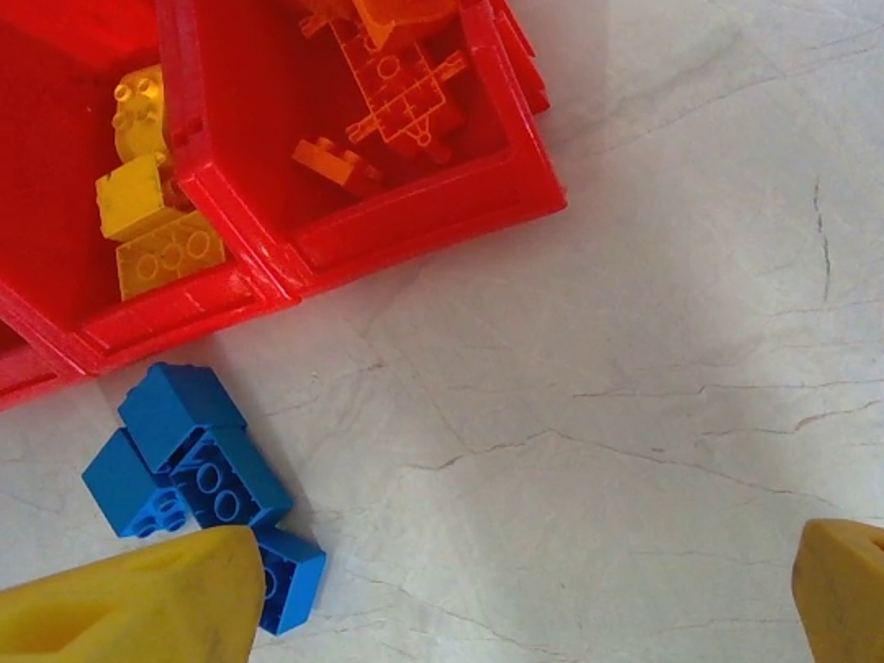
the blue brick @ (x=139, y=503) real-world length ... 1.8 in
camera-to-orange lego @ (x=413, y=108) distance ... 10.3 in
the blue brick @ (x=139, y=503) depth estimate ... 11.1 in
